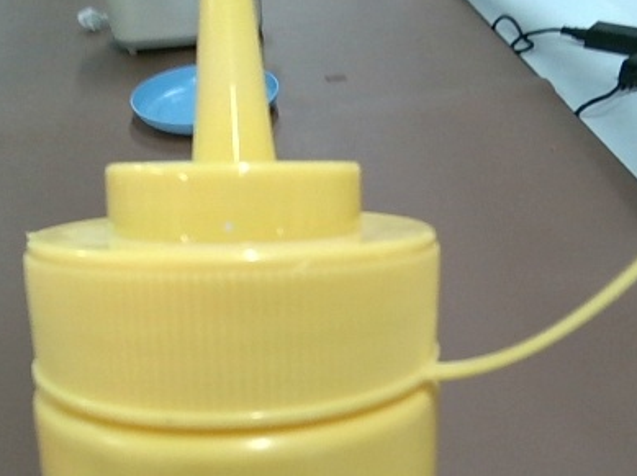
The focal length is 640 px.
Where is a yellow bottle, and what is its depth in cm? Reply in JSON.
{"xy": [233, 329], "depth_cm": 6.6}
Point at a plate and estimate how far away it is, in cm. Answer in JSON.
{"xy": [164, 100], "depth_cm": 87.5}
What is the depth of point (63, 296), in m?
0.07
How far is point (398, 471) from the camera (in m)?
0.08
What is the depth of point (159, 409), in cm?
6.8
